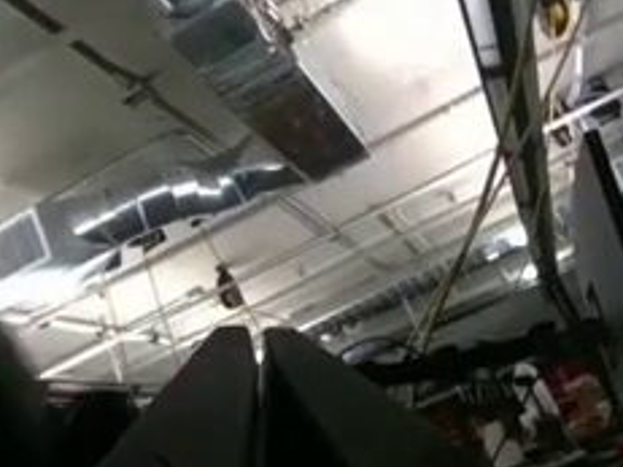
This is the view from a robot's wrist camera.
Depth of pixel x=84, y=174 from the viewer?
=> approximately 3.87 meters
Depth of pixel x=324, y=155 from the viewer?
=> approximately 3.80 meters
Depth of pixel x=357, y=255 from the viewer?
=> approximately 5.51 meters
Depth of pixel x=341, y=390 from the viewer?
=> approximately 0.09 meters
